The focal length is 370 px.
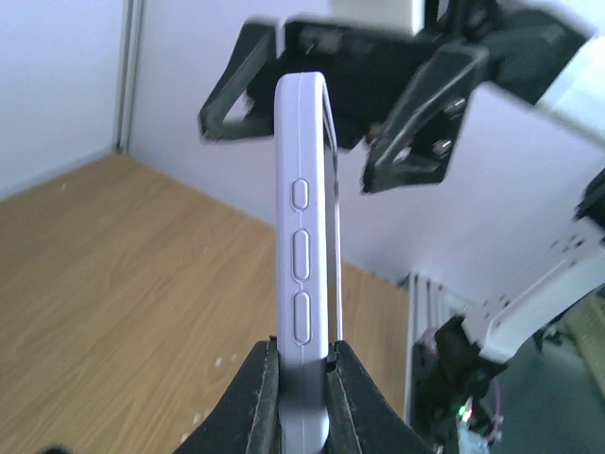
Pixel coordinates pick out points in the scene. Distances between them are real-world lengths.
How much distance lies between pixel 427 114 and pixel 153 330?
46.1 cm

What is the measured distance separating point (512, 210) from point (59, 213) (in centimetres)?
81.0

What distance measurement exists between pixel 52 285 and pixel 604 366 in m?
0.998

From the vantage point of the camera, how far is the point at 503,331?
0.448 m

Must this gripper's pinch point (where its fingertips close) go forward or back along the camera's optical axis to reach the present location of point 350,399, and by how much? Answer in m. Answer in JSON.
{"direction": "back", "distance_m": 0.032}

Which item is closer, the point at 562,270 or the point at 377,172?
the point at 377,172

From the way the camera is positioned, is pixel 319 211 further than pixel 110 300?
No

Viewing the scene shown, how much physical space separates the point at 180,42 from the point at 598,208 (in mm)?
732

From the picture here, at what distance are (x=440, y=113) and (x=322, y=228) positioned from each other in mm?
129

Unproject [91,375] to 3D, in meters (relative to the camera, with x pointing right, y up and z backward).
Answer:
(-0.242, -0.166, -0.424)

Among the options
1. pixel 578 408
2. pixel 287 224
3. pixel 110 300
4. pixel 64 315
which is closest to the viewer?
pixel 287 224

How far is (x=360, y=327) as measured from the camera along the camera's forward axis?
2.106 feet

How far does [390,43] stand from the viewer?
0.185 meters

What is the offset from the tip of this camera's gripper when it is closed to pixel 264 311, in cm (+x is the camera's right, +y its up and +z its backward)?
(-6.0, -9.5, -49.9)

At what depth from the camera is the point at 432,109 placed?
158 millimetres

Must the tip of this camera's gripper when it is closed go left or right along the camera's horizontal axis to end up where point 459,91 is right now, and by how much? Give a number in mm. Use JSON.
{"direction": "right", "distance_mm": 71}

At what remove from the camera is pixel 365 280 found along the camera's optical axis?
75.4 centimetres

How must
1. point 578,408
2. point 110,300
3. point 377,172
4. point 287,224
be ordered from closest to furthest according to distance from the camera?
point 287,224, point 377,172, point 110,300, point 578,408

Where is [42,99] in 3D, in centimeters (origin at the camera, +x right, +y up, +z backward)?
(-43.3, 21.9, -61.2)

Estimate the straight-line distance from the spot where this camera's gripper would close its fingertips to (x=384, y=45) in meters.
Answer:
0.163

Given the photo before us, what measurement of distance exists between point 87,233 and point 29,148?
19.4cm

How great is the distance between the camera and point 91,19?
637mm

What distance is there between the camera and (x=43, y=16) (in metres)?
0.552

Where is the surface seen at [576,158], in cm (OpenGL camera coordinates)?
(47.5, 12.5, -63.3)

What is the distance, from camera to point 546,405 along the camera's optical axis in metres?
0.646

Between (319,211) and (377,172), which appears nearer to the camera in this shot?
(319,211)

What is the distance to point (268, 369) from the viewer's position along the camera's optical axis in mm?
74
